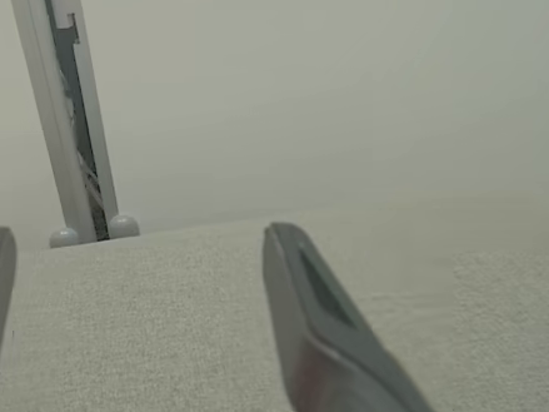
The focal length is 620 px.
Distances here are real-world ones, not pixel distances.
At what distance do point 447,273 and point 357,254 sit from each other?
5.6cm

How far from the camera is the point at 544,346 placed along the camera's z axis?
0.360 m

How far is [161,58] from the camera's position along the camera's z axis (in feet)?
2.302

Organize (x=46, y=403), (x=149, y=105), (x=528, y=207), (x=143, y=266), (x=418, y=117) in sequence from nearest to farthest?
(x=46, y=403) → (x=143, y=266) → (x=528, y=207) → (x=149, y=105) → (x=418, y=117)

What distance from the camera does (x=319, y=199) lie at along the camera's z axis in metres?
0.829

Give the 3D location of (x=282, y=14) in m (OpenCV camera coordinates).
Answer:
(0.006, -0.217, 0.713)

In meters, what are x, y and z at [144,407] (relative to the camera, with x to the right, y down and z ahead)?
(-0.065, 0.101, 0.304)

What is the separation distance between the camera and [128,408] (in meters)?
0.303

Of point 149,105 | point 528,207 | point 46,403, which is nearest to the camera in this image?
point 46,403

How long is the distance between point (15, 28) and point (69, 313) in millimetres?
404

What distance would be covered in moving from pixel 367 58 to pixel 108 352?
0.530 meters

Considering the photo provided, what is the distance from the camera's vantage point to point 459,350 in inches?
13.92

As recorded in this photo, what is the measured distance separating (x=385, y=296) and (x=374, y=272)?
0.098 ft

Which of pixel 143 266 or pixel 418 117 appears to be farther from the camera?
pixel 418 117

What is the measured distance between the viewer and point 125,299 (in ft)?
1.285

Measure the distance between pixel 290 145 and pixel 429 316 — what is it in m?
0.435

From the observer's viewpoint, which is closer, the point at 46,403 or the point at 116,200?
the point at 46,403

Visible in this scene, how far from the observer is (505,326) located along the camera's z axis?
37.4 centimetres

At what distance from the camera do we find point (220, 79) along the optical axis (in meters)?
0.729

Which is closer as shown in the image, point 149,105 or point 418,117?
point 149,105

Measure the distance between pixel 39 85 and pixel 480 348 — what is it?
1.759 feet

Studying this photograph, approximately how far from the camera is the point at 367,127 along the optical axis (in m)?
0.799

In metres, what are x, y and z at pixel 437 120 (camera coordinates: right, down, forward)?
(0.192, -0.105, 0.818)
